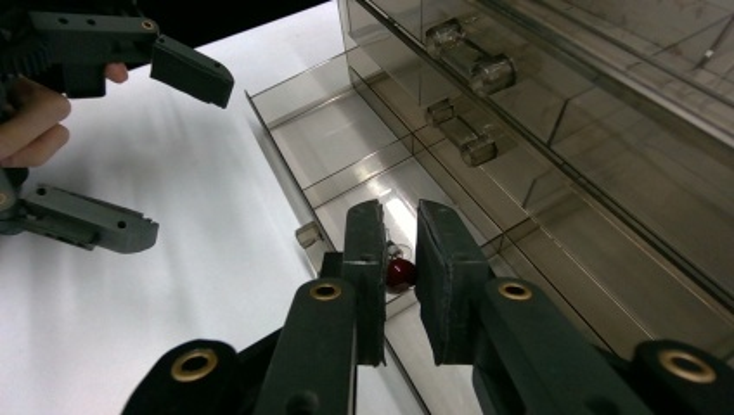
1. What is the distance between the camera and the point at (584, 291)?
It's 5.0 in away.
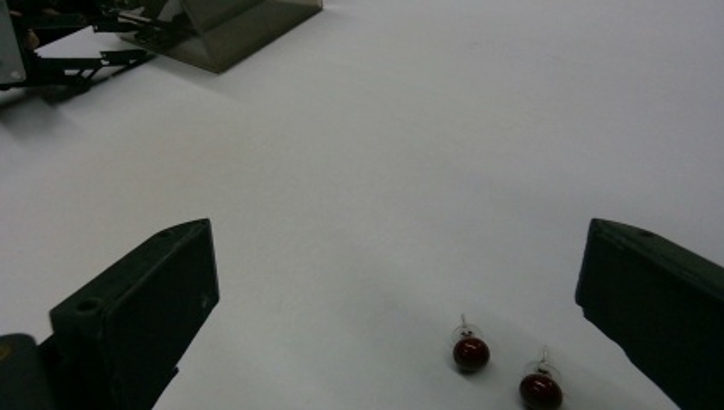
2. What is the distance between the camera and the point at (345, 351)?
It's 5.3 in away.
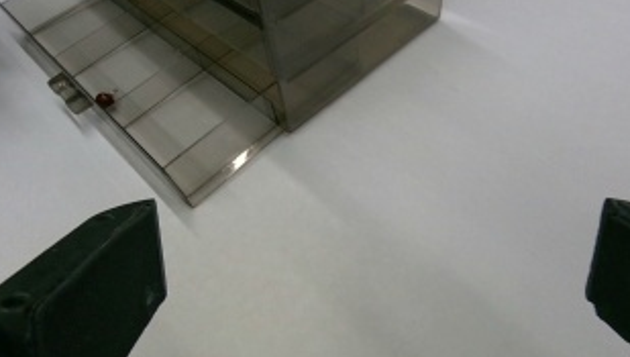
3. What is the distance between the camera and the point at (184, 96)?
It's 10.8 in away.
